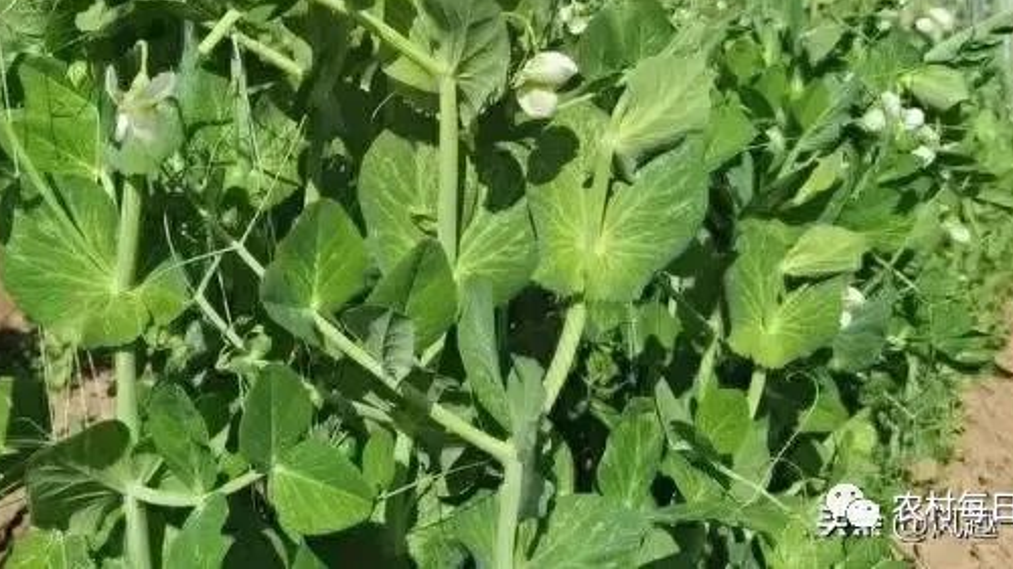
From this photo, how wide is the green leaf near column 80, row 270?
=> Approx. 5.4 cm
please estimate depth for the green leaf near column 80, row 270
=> Approx. 92.5 cm
